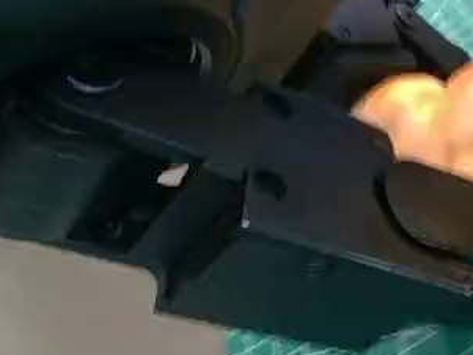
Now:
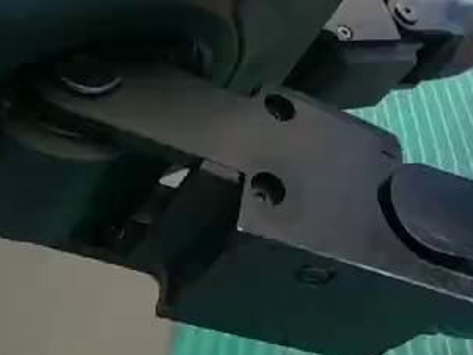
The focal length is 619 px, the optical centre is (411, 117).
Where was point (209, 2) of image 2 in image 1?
on the gripper
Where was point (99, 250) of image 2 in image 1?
on the gripper
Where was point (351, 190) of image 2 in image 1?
on the gripper
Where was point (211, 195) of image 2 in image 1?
on the gripper
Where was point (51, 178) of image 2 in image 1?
on the gripper
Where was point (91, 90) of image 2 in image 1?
on the gripper
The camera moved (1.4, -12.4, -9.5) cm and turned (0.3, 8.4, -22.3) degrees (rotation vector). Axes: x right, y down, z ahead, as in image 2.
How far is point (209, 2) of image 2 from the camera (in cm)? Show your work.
Same point in image 1: it moves with the camera, so can't triangulate
Depth ≈ 6.6 cm
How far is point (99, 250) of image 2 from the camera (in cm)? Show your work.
Same point in image 1: it moves with the camera, so can't triangulate
Depth ≈ 7.0 cm
